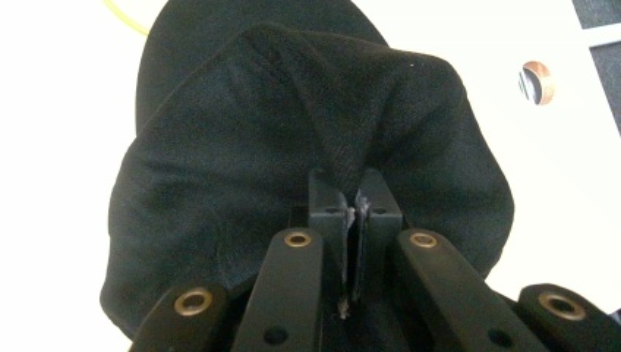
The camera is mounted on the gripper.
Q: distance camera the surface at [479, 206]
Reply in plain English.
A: From where the picture was taken, the surface at [479, 206] is about 13.9cm away.
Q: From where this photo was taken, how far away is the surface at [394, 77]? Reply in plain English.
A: In camera coordinates, the surface at [394, 77] has a depth of 13.0cm.
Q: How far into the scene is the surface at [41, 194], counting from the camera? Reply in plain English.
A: The distance from the camera to the surface at [41, 194] is 23.3cm.
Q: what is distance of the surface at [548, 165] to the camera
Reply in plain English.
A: The camera is separated from the surface at [548, 165] by 34.0cm.
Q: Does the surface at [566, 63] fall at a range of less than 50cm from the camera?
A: Yes
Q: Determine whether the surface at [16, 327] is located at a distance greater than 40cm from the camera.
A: No
